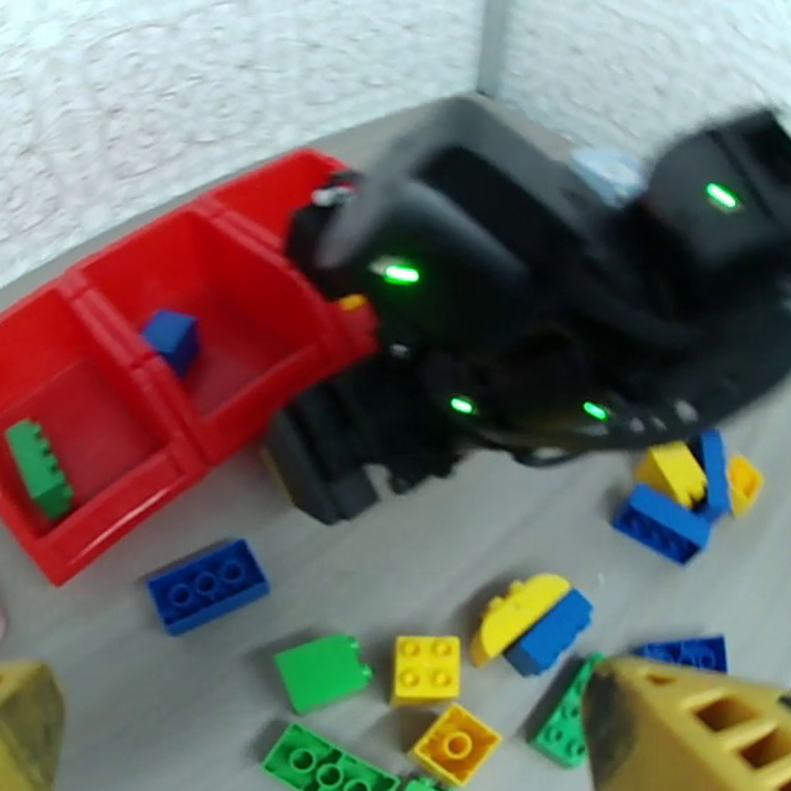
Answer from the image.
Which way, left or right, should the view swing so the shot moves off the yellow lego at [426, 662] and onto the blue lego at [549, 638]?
right
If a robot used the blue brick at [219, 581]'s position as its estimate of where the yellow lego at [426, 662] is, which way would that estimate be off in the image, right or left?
left
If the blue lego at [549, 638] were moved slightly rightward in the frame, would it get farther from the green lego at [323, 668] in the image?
yes
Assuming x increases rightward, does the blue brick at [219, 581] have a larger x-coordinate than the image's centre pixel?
no
